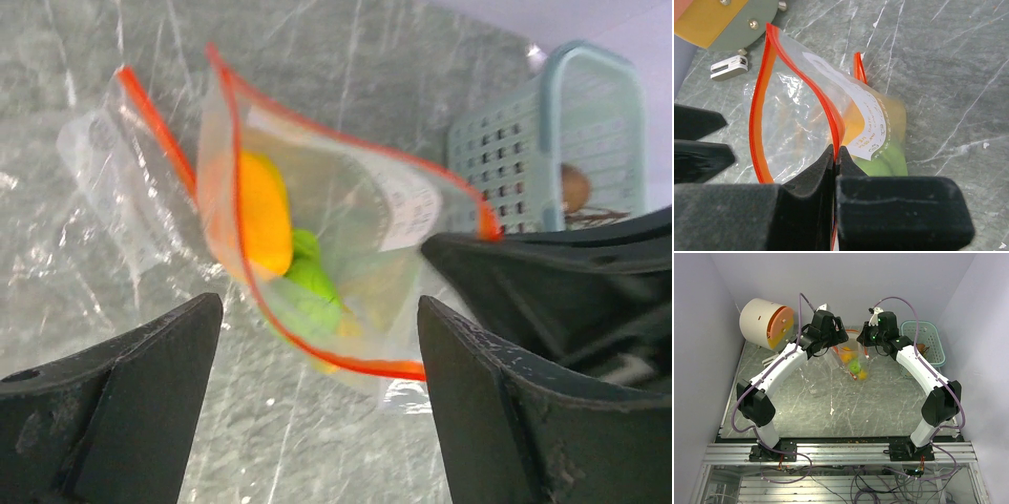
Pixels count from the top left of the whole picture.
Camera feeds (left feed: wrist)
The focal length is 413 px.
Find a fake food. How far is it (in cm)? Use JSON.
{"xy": [268, 215], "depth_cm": 31.6}
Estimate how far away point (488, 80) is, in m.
0.61
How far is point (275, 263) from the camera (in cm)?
31.8
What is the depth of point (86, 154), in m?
0.35
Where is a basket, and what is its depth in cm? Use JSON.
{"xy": [588, 126], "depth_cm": 54.0}
